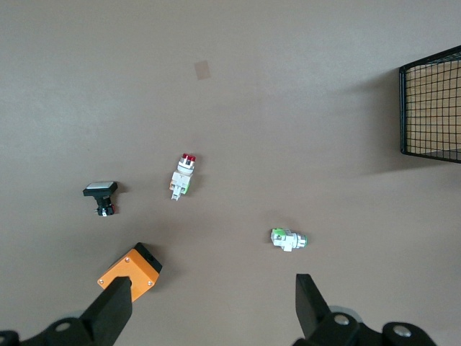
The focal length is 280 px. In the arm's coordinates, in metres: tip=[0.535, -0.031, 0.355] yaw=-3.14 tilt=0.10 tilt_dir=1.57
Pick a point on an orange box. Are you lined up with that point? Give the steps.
Orange box: at (138, 264)
Going straight down, the gripper lands at: (227, 172)
Offset right in the picture: about -0.158 m
Offset up in the picture: about -0.151 m
Picture right, in the arm's axes = (cos(yaw), sin(yaw)) = (cos(-3.14), sin(-3.14)) = (-1.000, -0.002)
Picture up, in the arm's axes = (-sin(yaw), cos(yaw)) = (0.002, -1.000)
Move = offset right * picture right + offset up * picture up = -0.158 * (-1.000, -0.002) + (-0.151) * (0.002, -1.000) = (0.158, 0.151) m
New position = tip + move = (0.535, -0.031) + (0.158, 0.151) = (0.693, 0.120) m
Distance to move = sqrt(0.158^2 + 0.151^2) = 0.219 m
Lined up (within 0.02 m)? 0.219 >= 0.02, so no
